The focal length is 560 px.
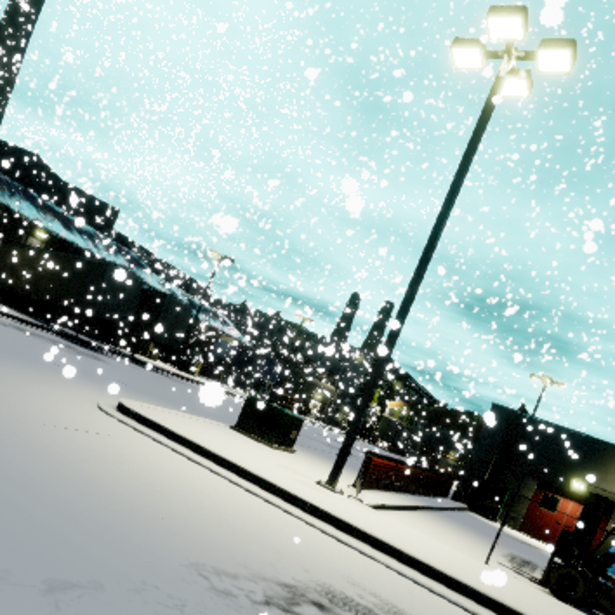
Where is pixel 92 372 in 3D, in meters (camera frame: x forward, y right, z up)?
(17.49, -7.06, -2.20)

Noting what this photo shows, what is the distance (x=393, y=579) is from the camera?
718cm

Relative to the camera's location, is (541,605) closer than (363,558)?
No

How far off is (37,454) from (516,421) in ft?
79.3

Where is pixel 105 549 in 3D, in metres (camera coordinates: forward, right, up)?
(4.11, -1.64, -1.96)

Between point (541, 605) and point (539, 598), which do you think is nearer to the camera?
point (541, 605)

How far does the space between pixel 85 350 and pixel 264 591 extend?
24548 mm

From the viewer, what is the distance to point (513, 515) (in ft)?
81.6

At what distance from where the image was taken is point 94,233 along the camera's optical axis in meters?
43.9

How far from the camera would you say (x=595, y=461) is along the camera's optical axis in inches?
963

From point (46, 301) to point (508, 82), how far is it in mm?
24509

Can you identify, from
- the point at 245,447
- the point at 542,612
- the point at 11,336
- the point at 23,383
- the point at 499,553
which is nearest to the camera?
the point at 542,612

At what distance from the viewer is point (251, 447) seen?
42.3 ft

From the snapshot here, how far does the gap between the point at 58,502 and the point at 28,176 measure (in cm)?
4049

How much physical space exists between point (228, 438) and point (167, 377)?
2054cm

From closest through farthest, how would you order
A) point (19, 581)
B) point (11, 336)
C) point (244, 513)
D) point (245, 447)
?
point (19, 581) < point (244, 513) < point (245, 447) < point (11, 336)

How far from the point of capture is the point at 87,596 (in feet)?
10.7

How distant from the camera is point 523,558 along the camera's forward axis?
15.1 metres

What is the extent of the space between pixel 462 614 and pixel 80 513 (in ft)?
16.7

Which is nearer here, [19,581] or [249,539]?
[19,581]

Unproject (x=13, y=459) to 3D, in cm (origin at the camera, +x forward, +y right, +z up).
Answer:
(540, -310, -161)

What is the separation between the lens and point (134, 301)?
29753 mm

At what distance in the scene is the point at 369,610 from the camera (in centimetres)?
544
